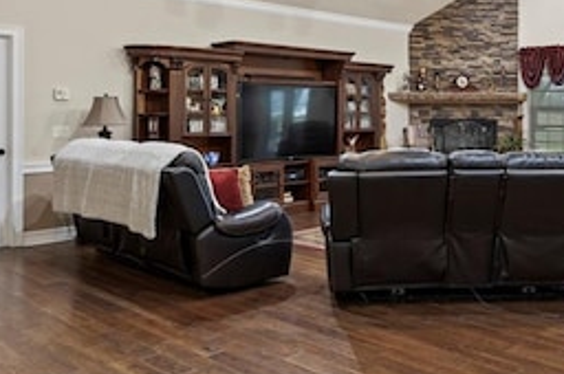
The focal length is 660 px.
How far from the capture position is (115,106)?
259 inches

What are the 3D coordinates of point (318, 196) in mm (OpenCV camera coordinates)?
(520, 103, 8673)

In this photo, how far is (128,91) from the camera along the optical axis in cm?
725

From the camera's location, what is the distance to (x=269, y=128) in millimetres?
8290

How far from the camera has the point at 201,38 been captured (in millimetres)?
7799

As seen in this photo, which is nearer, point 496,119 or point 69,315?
point 69,315

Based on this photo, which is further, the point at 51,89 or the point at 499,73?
the point at 499,73

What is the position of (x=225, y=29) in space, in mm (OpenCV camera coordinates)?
(-642, -1926, 7980)

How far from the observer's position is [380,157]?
4.12 metres

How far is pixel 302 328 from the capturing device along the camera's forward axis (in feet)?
13.1

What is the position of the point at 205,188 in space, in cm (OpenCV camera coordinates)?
(-48, -1, 463)

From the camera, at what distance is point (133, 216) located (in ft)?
16.3

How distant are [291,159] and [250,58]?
4.53 feet

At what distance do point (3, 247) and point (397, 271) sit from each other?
157 inches

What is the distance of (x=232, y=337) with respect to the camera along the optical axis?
12.8ft

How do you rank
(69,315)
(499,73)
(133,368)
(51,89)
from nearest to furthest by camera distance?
1. (133,368)
2. (69,315)
3. (51,89)
4. (499,73)

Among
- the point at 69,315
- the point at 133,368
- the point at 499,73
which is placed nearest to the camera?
the point at 133,368

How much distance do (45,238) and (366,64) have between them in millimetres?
4726

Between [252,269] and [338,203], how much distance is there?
0.99 metres

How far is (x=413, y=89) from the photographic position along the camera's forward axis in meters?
10.2

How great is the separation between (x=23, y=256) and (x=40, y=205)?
68cm

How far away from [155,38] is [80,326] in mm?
4031
